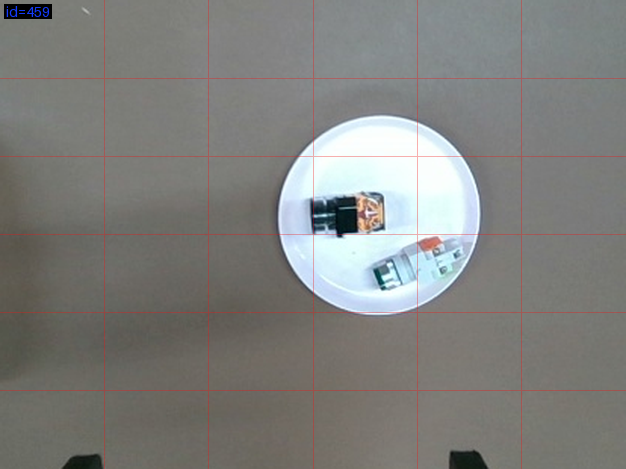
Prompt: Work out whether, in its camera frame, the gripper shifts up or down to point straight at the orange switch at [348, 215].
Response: up

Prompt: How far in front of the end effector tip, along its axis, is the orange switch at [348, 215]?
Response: 14.8 inches

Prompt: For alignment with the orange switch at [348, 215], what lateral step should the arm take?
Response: right: 1.8 inches

